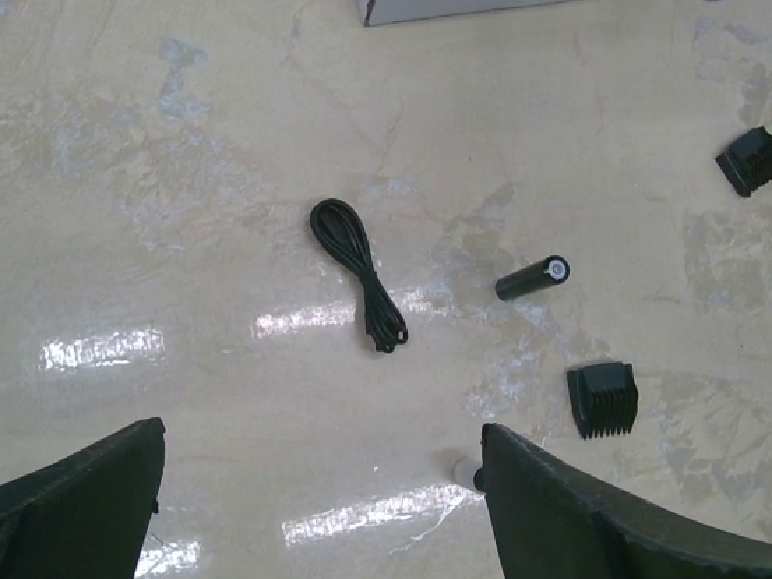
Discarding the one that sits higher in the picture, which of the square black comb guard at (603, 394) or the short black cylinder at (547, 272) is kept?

the square black comb guard

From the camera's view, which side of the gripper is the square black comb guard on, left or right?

right

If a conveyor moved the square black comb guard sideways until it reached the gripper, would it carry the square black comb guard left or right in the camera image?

left

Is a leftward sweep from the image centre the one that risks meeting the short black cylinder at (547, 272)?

no

